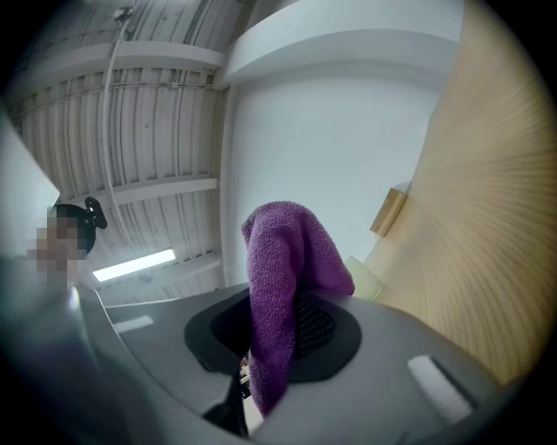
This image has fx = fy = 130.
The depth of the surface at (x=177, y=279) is 1965 millimeters.
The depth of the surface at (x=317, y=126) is 752 millimeters.
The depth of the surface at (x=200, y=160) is 1637 millimeters.
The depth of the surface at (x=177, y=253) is 2032 millimeters.
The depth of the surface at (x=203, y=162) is 1683 millimeters.
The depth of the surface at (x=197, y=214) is 1997 millimeters.
